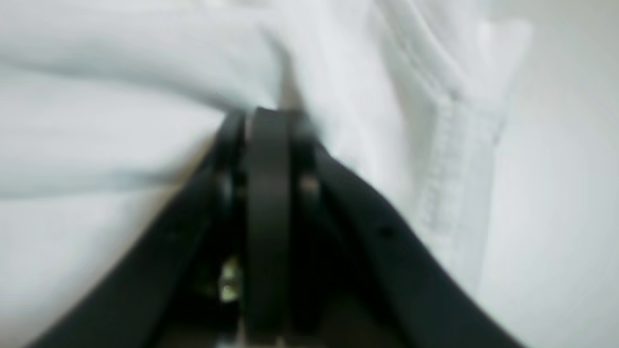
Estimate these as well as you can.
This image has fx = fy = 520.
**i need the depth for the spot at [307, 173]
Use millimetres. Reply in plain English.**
In this image, the depth of the spot at [307, 173] is roughly 95 millimetres.

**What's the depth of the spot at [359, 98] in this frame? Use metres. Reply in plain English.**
The spot at [359, 98] is at a depth of 0.12 metres.

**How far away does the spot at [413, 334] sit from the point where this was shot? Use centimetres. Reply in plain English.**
The spot at [413, 334] appears at a camera distance of 6 centimetres.

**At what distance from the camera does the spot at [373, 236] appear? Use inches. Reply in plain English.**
The spot at [373, 236] is at a depth of 3 inches.

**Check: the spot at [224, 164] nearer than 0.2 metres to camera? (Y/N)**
Y

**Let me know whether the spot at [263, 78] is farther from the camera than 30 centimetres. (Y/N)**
N

